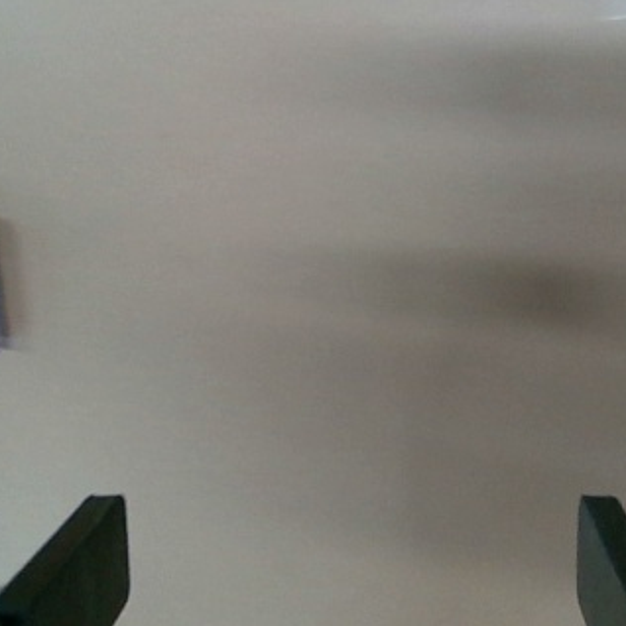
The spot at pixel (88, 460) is 0 cm above the work surface.
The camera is 33 cm above the work surface.
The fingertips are 20 cm off the work surface.
